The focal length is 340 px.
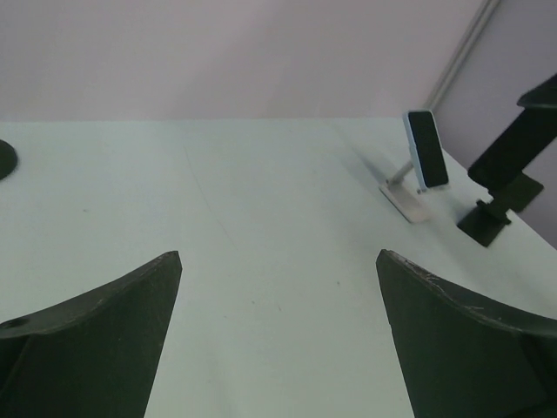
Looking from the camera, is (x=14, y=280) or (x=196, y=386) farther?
(x=14, y=280)

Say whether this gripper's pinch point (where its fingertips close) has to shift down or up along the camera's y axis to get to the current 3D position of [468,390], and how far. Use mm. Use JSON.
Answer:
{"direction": "down", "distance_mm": 23}

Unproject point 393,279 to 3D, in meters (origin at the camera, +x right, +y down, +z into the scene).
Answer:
(0.042, 0.025, 0.126)

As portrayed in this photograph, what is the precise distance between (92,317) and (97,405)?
23mm

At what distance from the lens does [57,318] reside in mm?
78

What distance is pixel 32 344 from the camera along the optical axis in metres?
0.062

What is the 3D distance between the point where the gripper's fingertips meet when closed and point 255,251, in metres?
0.367

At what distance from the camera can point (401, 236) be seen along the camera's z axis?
615 mm

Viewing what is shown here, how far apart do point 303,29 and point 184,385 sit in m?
0.648

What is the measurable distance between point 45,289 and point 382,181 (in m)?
0.612

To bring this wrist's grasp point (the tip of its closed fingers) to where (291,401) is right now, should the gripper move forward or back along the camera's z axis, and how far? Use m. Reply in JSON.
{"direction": "forward", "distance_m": 0.227}

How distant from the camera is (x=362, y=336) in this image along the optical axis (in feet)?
1.490

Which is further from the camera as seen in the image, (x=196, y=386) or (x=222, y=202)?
(x=222, y=202)

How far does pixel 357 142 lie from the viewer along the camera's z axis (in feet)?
2.683

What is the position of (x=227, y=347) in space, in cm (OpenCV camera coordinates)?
(-6.4, 16.0, 40.2)

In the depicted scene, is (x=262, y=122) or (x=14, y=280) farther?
(x=262, y=122)

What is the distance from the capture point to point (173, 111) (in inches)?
27.29

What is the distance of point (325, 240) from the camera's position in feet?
1.843

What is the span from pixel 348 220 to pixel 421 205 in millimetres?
184

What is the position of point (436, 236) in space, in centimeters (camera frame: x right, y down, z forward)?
(29.2, 4.6, 63.8)

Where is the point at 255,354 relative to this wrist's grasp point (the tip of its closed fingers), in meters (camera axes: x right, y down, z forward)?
(-0.029, 0.152, 0.254)

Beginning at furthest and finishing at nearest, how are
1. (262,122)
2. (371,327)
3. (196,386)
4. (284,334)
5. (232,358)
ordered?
1. (262,122)
2. (371,327)
3. (284,334)
4. (232,358)
5. (196,386)

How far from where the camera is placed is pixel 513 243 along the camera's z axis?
2.234ft

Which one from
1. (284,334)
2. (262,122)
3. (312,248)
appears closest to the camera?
(284,334)

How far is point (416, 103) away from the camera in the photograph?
0.975 meters

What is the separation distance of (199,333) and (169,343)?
36 millimetres

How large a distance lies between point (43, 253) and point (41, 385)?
0.444 meters
